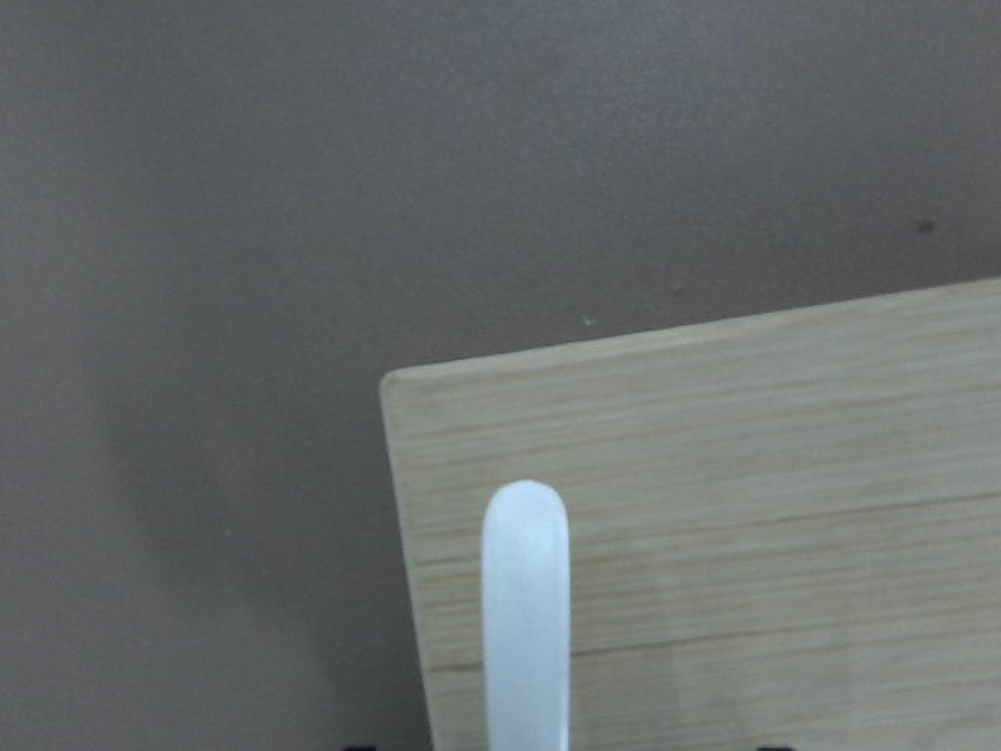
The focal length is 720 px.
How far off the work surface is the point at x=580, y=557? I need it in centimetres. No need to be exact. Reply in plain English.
Its height is 2 centimeters.
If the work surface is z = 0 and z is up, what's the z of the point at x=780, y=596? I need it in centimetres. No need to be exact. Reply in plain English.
It's 2 centimeters up.
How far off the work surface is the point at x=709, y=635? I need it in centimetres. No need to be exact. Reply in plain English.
Its height is 2 centimeters.
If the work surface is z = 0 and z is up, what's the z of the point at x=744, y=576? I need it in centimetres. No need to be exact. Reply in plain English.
Its height is 2 centimeters.
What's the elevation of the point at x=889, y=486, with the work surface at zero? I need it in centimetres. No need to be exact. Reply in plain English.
It's 2 centimeters up.
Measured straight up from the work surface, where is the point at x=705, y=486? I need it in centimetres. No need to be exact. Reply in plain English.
Its height is 2 centimeters.
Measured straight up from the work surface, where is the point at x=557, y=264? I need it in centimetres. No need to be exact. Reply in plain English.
Its height is 0 centimeters.
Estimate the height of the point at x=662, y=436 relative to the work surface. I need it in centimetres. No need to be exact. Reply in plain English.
Its height is 2 centimeters.
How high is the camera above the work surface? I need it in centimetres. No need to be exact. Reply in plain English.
It's 17 centimeters up.
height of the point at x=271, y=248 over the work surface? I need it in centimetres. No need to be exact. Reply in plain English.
It's 0 centimeters up.
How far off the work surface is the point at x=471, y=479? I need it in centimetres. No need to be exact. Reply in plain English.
It's 2 centimeters up.
